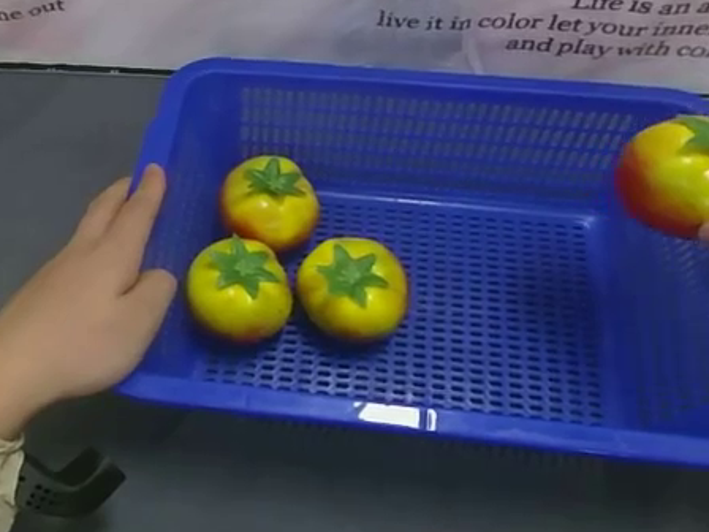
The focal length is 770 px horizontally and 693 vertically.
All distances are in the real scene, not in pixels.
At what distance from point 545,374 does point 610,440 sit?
125mm

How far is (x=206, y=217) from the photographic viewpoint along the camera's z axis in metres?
0.522

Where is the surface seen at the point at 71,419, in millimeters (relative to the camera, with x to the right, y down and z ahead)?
(-180, 109, 466)

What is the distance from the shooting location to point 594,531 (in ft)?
1.547

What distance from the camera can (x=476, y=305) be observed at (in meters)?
0.541

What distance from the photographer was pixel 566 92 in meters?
0.576

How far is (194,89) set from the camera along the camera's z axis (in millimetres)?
496

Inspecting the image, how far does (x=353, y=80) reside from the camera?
566 millimetres

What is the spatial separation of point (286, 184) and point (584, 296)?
8.61 inches

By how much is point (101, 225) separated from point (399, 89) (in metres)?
0.262

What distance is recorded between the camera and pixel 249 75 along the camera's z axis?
1.727 ft

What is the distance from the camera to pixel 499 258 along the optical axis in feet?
1.855

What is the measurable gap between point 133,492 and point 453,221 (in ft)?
1.000

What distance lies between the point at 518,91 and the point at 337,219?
0.160 meters

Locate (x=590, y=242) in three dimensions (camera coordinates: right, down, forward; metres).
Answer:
(0.162, -0.018, 0.583)

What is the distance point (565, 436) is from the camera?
0.389 meters

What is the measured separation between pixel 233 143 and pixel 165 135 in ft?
0.258

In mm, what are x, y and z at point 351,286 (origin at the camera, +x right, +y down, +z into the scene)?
(-4, 14, 470)
